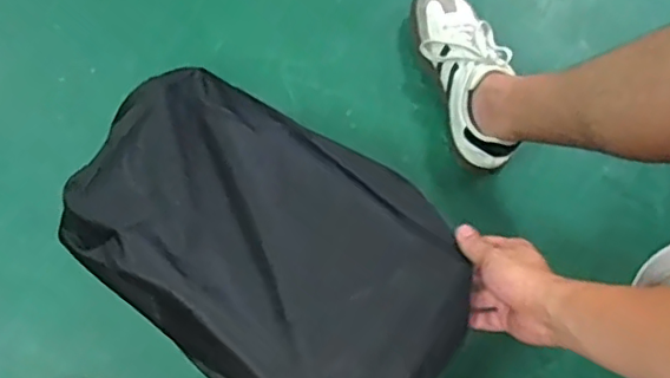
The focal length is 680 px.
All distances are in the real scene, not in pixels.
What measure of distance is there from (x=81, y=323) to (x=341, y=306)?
0.405 metres

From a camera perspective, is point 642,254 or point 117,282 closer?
point 117,282

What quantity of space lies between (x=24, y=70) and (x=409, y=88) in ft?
1.787

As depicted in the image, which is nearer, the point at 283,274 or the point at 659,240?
the point at 283,274

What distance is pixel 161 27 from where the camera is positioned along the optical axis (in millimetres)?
965

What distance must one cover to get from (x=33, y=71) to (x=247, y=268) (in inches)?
20.16

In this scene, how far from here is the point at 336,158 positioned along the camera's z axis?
712 mm

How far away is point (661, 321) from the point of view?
1.497 feet

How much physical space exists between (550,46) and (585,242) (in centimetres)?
28.7

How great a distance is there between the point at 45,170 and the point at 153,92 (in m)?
0.325

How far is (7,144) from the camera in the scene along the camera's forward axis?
93.1 centimetres

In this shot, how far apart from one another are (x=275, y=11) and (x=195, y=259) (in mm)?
477

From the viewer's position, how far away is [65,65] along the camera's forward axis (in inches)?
37.35

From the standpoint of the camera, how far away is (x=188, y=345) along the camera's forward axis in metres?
0.654

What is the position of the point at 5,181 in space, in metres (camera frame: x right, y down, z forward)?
(-0.449, -0.010, 0.917)

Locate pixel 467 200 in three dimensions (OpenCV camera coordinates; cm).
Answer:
(17.6, 1.5, 91.0)

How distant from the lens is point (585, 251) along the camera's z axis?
0.903 metres

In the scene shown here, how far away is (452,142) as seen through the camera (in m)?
0.918

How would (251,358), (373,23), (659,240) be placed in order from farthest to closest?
(373,23) > (659,240) > (251,358)

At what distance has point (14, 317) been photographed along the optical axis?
88.0 cm

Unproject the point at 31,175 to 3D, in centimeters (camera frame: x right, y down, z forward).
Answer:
(-41.2, -1.8, 91.3)

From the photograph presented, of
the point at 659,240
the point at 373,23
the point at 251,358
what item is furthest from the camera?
the point at 373,23

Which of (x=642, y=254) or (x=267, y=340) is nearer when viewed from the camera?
(x=267, y=340)
